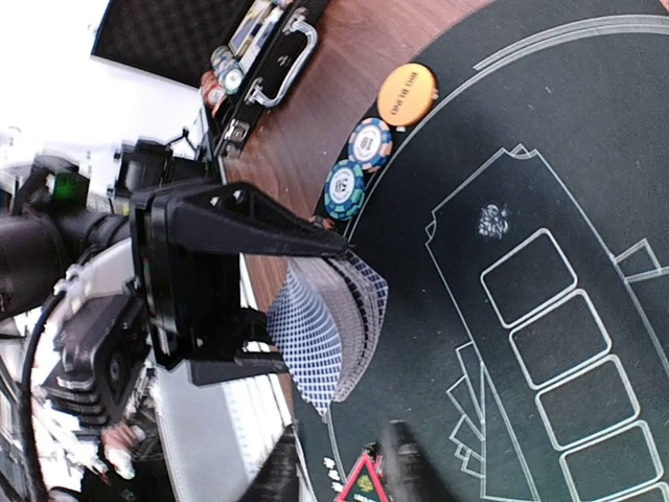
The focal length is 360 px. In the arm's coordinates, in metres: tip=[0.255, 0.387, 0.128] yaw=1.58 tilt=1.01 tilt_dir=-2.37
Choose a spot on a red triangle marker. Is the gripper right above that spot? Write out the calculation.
Red triangle marker: at (366, 464)
Going straight down, the gripper lands at: (501, 384)
Error right in the image ~ -0.096 m
Error up in the image ~ -0.063 m
Image right, in the arm's axes = (cos(yaw), sin(yaw)) = (cos(1.58), sin(1.58)) = (-0.009, 1.000)
Image up, in the arm's axes = (-sin(yaw), cos(yaw)) = (-1.000, -0.009)
Move = error right * image right + error up * image up = -0.096 * (-0.009, 1.000) + (-0.063) * (-1.000, -0.009) = (0.064, -0.095) m
Target = tip + move = (0.255, 0.387) + (0.064, -0.095) = (0.319, 0.292) m
Distance to move = sqrt(0.064**2 + (-0.095)**2) = 0.115 m
Lined up (within 0.02 m)? 0.115 >= 0.02, so no
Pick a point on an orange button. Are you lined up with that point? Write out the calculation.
Orange button: at (408, 94)
Going straight down, the gripper lands at: (501, 384)
Error right in the image ~ -0.036 m
Error up in the image ~ 0.188 m
Image right, in the arm's axes = (cos(yaw), sin(yaw)) = (cos(1.58), sin(1.58)) = (-0.009, 1.000)
Image up, in the arm's axes = (-sin(yaw), cos(yaw)) = (-1.000, -0.009)
Move = error right * image right + error up * image up = -0.036 * (-0.009, 1.000) + 0.188 * (-1.000, -0.009) = (-0.188, -0.038) m
Target = tip + move = (0.255, 0.387) + (-0.188, -0.038) = (0.067, 0.349) m
Distance to move = sqrt((-0.188)**2 + (-0.038)**2) = 0.192 m
Lined up (within 0.02 m)? 0.192 >= 0.02, so no
